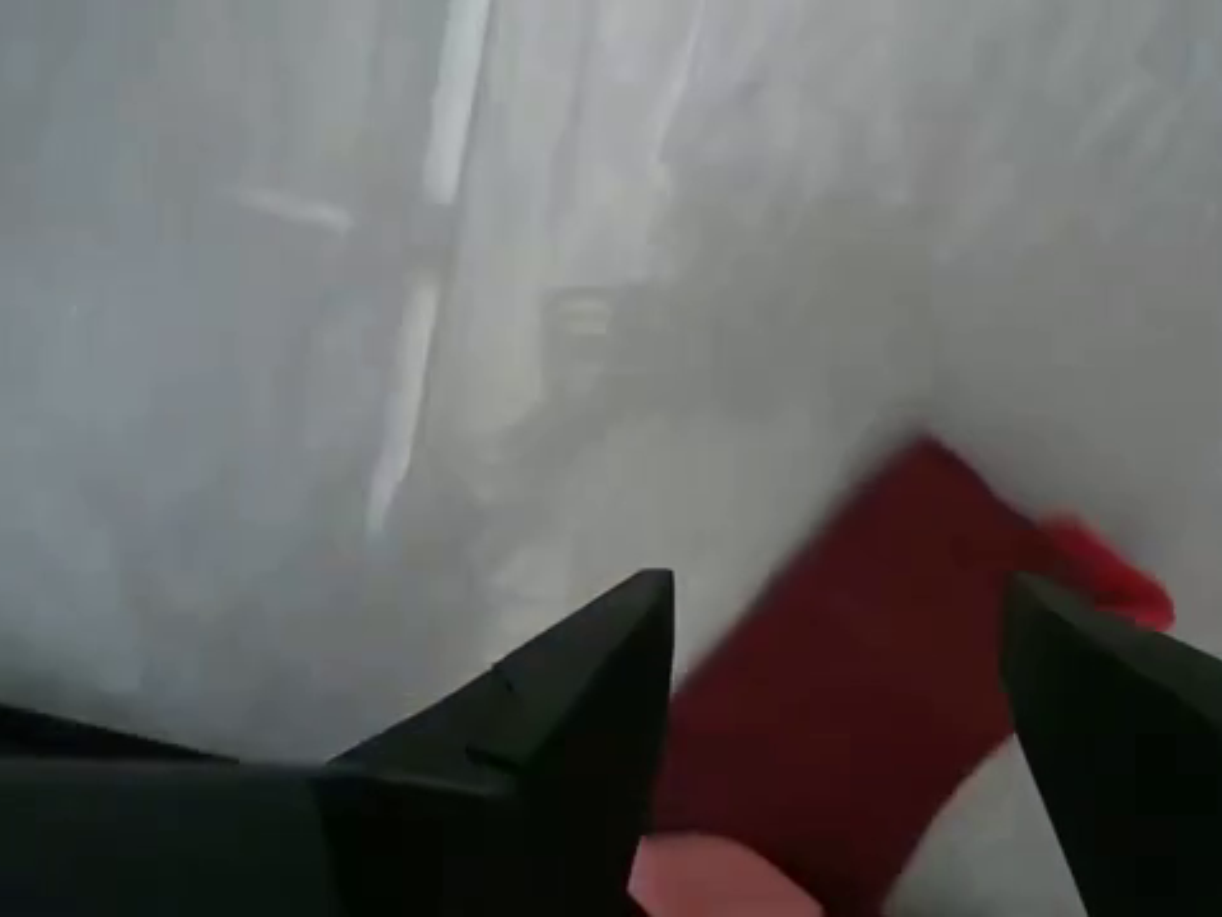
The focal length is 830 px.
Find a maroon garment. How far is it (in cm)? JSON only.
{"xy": [894, 648], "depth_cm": 19.7}
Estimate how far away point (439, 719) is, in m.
0.07
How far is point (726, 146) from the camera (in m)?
0.17
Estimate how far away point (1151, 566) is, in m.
0.20
